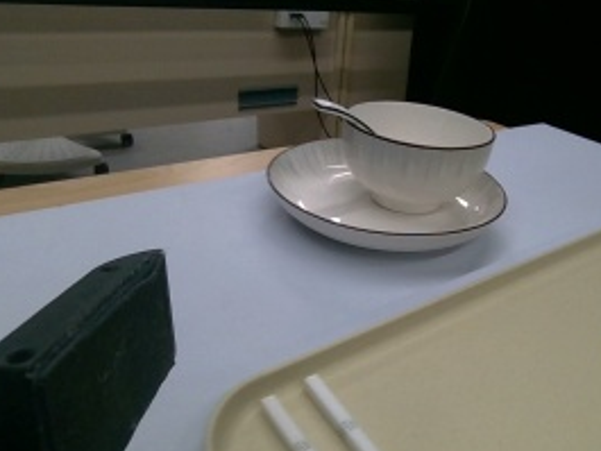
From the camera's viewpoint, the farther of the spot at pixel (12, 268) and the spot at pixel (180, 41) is the spot at pixel (180, 41).
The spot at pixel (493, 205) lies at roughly 0.351 m from the camera.
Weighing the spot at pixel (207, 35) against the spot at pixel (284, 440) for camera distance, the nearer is the spot at pixel (284, 440).
